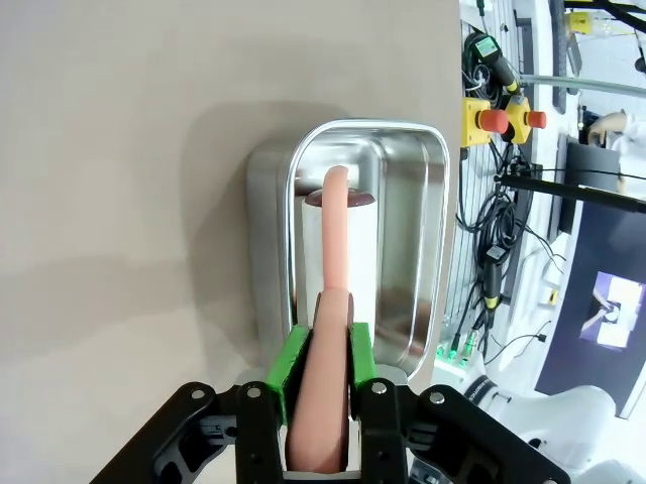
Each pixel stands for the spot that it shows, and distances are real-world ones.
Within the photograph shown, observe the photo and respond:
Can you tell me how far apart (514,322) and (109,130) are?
3.377ft

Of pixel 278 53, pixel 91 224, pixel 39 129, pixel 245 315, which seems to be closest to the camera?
pixel 39 129

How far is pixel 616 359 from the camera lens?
742 millimetres

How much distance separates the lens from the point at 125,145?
151 millimetres

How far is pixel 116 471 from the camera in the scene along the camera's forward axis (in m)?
0.07

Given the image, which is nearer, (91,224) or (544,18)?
(91,224)

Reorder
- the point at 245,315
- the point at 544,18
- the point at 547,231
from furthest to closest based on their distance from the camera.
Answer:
the point at 547,231, the point at 544,18, the point at 245,315

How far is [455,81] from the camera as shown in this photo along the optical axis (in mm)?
307

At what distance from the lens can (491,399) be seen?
0.57 m

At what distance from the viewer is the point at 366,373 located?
11.2cm

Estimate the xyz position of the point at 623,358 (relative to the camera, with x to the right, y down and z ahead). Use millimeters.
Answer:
(825, 305, 727)

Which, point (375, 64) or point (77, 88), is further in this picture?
point (375, 64)

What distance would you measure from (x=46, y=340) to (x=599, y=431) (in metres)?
0.70

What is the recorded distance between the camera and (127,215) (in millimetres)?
160

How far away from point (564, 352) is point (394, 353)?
885 millimetres

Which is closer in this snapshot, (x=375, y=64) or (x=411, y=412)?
(x=411, y=412)

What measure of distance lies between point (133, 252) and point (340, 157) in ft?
0.46

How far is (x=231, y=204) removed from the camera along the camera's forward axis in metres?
0.20

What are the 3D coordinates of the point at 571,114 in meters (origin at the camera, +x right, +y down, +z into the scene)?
(0.832, -0.444, 0.968)

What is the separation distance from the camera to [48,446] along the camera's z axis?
147mm

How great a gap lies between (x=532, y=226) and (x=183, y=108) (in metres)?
0.92

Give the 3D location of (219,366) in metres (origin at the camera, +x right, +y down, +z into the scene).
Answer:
(-0.065, 0.075, 0.216)

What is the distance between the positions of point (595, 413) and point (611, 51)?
1680 mm
